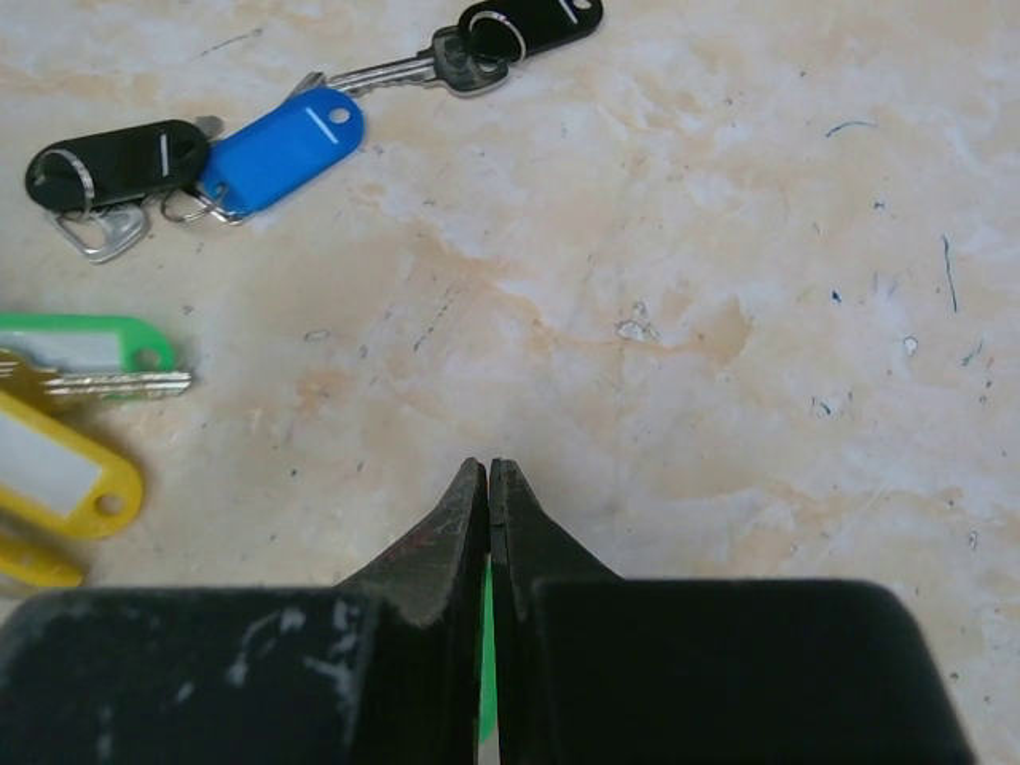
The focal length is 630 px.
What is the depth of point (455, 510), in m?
0.108
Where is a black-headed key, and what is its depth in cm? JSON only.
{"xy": [98, 171], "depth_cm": 16.3}
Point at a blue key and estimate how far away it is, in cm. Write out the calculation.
Location: (266, 160)
Edge pixels: (209, 195), (356, 105)
Apparent span = sqrt((356 - 209)^2 + (195 - 105)^2) = 172 px
True span: about 4.8 cm
Depth = focal length * true span / apparent span = 630 * 4.8 / 172 = 17.6 cm
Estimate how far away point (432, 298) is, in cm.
17.2
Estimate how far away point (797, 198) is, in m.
0.190
